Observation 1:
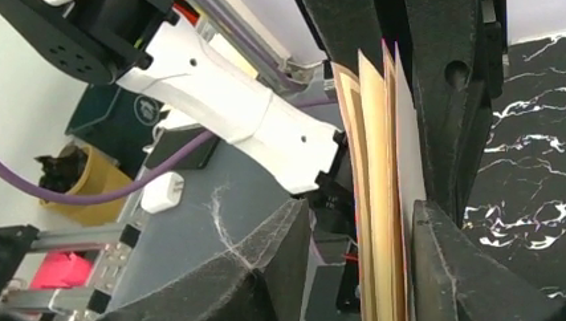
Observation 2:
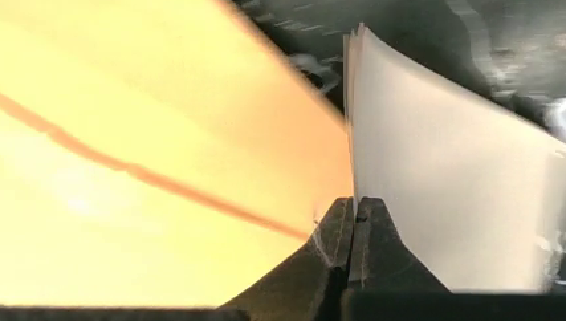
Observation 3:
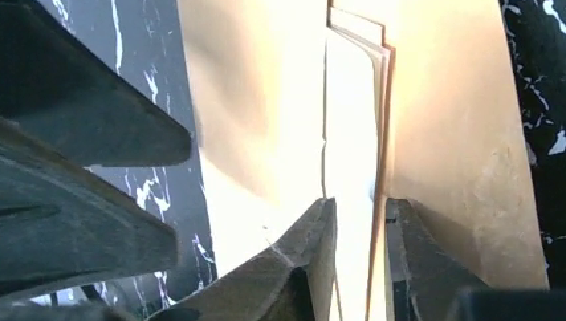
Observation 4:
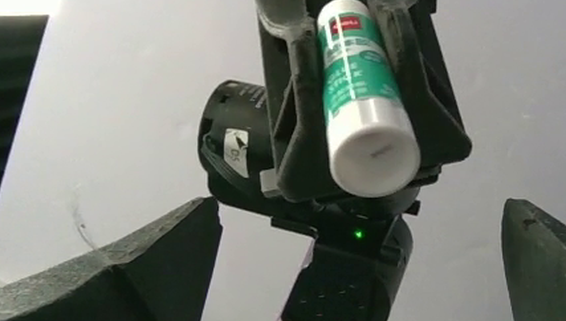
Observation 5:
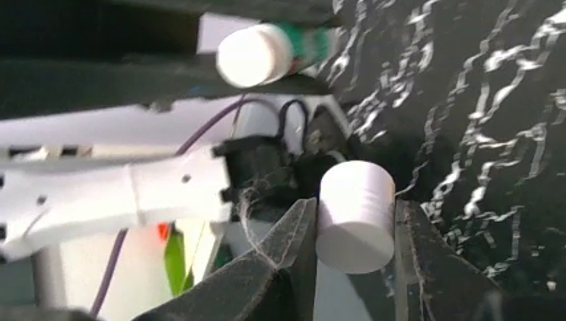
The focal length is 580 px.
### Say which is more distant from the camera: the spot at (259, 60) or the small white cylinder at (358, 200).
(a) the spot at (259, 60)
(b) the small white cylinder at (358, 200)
(a)

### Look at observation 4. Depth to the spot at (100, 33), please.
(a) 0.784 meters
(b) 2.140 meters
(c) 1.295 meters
(a)

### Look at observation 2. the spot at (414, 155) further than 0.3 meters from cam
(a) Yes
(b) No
(b)

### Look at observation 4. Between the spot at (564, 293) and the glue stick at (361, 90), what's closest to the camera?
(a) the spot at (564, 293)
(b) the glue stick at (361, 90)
(a)

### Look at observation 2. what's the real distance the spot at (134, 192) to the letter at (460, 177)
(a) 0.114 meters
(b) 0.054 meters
(a)

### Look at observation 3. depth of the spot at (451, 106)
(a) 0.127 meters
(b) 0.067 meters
(a)

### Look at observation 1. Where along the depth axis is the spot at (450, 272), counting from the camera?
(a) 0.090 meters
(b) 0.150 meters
(a)

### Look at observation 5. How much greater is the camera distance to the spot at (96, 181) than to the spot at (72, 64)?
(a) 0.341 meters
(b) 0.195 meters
(a)

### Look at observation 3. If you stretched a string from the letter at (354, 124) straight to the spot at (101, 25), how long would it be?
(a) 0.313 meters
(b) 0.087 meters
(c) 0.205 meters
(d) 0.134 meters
(c)

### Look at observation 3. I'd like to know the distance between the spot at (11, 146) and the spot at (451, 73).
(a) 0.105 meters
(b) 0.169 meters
(a)

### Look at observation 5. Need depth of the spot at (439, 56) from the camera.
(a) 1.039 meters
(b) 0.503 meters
(b)

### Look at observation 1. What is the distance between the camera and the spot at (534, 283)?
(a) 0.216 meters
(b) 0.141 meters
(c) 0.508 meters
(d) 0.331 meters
(c)

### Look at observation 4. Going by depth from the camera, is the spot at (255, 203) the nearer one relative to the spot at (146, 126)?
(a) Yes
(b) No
(a)

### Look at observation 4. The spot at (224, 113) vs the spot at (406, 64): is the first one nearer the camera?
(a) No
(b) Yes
(a)

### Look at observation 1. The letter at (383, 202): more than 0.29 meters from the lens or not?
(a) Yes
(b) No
(b)

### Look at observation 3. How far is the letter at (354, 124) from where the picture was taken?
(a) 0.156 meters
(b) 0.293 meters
(a)

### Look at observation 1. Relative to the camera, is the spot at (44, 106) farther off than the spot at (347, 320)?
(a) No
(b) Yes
(b)

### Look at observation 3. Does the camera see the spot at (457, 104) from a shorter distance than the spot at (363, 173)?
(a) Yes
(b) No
(a)

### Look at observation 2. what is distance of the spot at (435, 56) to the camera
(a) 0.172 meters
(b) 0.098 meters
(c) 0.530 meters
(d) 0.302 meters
(a)

